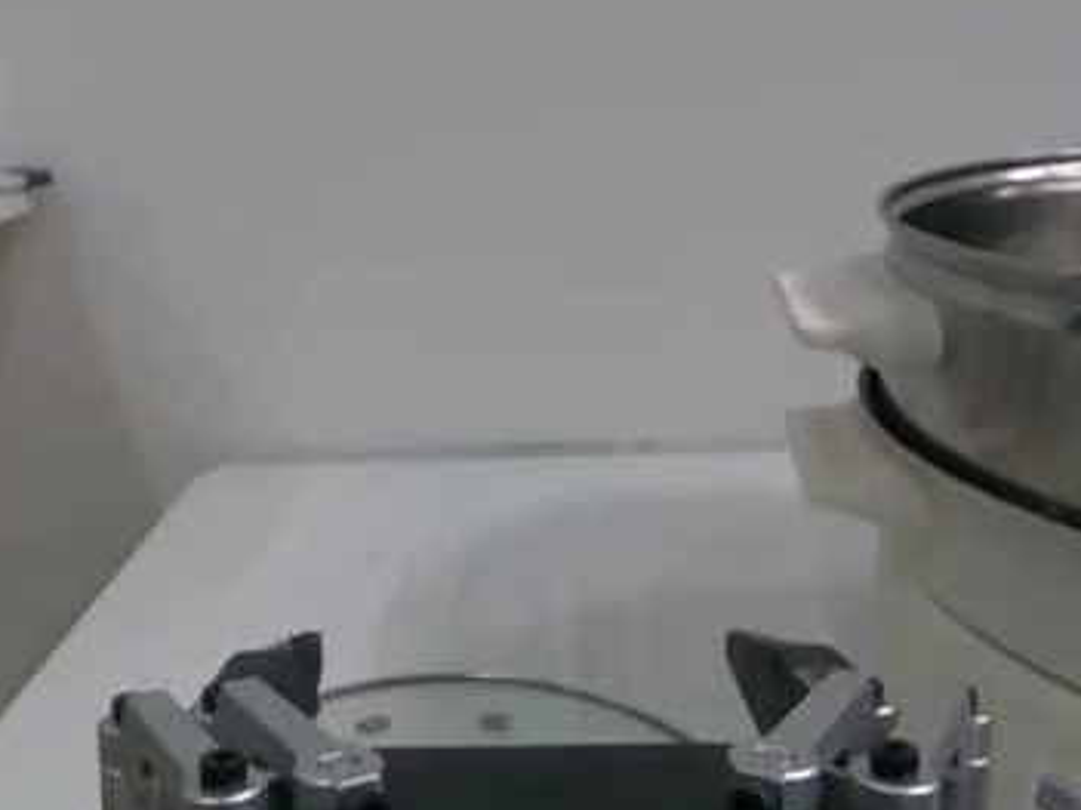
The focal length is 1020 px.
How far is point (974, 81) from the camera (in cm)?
61.3
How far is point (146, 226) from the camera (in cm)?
69.5
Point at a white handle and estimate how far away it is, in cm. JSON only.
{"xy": [857, 315], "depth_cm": 33.4}
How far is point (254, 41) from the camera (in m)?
0.648
